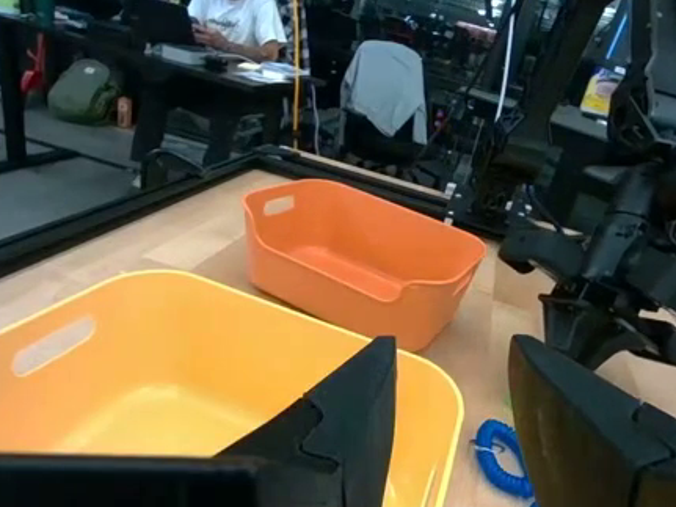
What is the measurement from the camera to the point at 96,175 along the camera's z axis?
311.7 cm

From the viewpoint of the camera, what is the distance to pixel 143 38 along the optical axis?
5.885 ft

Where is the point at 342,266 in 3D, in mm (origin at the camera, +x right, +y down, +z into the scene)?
(7, 14, 561)

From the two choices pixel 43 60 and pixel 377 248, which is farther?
pixel 43 60

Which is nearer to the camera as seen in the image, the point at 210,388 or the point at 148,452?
the point at 148,452

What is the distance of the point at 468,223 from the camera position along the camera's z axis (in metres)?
0.74

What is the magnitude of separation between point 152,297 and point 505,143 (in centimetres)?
50.0

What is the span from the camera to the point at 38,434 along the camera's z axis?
0.27 metres

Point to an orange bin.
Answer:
(300, 251)

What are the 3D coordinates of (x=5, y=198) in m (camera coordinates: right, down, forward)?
(-1.586, -0.261, 2.624)

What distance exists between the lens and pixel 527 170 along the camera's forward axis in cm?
66.7

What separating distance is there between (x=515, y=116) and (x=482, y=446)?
46.3 cm

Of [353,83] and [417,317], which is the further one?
[353,83]

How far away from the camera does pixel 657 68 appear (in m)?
0.43

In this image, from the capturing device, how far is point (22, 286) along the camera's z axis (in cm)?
42.4

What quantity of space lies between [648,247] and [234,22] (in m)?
2.19

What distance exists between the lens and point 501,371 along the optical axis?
16.70 inches

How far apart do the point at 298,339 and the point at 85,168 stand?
3.27 m
